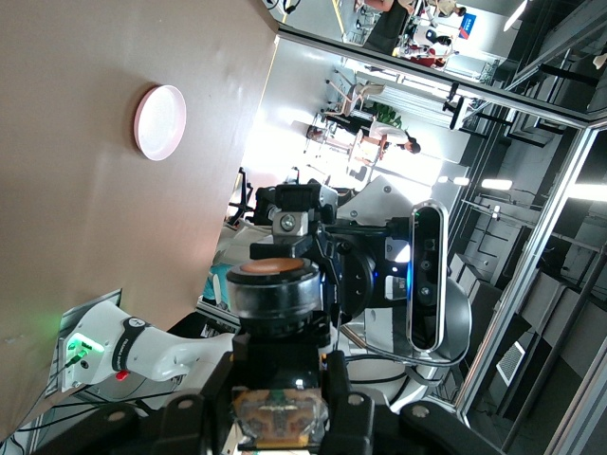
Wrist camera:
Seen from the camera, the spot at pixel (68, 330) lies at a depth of 0.84 metres.
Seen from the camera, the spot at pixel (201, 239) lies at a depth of 1.36 metres.
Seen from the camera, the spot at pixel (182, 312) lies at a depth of 1.43 metres.
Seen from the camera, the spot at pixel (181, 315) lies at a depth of 1.43 metres.
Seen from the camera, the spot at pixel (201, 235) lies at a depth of 1.34 metres.
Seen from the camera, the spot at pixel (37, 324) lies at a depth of 0.74 metres.
